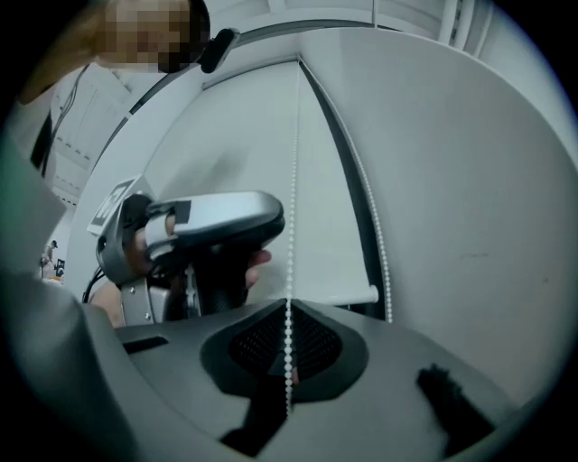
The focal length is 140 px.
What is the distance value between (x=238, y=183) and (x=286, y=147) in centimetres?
13.0

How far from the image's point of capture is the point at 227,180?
25.9 centimetres

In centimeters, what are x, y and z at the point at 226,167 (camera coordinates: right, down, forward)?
(-14.3, -14.2, 27.3)

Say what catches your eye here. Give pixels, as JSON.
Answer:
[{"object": "chain", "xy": [294, 180]}]

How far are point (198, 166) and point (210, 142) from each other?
0.309ft

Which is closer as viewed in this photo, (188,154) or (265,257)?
(265,257)

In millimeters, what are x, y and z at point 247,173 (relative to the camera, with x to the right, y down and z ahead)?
(-85, -116, 257)

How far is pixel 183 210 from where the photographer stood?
0.263 ft

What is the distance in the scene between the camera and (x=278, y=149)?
0.883ft

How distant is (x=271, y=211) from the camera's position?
0.344ft

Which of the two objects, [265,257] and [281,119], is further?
[281,119]

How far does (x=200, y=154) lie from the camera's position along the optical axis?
31.4 cm

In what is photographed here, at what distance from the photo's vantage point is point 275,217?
0.107 metres

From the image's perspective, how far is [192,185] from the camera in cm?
27.8

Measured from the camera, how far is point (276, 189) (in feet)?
0.779

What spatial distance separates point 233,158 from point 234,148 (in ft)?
0.113

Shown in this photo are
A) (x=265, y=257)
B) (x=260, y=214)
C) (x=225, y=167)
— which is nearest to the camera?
(x=260, y=214)

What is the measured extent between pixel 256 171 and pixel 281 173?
0.173 ft
